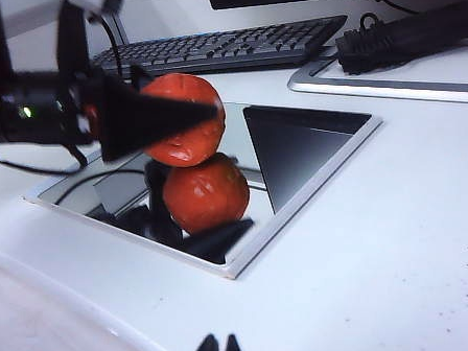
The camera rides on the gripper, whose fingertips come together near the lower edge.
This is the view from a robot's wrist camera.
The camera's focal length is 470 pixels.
In the gripper's forward direction, the gap from the tips to the orange at (187, 149) measures 24.7 centimeters.
The lateral correction needed for the orange at (187, 149) is to the left.
